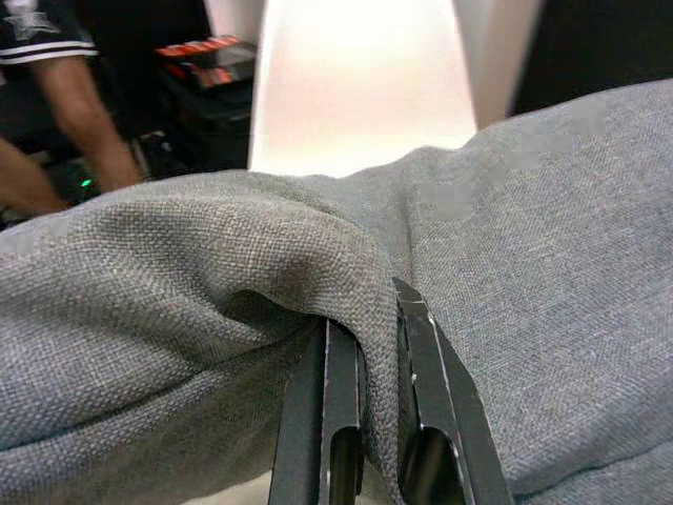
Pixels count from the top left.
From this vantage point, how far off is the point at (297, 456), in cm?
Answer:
I'd say 6.3 centimeters.
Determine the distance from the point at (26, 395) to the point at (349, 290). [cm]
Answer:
Straight line: 5.8 centimeters.
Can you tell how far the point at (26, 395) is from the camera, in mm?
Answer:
73 millimeters from the camera.
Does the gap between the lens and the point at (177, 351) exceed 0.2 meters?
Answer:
no
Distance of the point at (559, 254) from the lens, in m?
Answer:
It's 0.109 meters away.
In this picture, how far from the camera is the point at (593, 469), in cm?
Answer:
I'd say 8.6 centimeters.
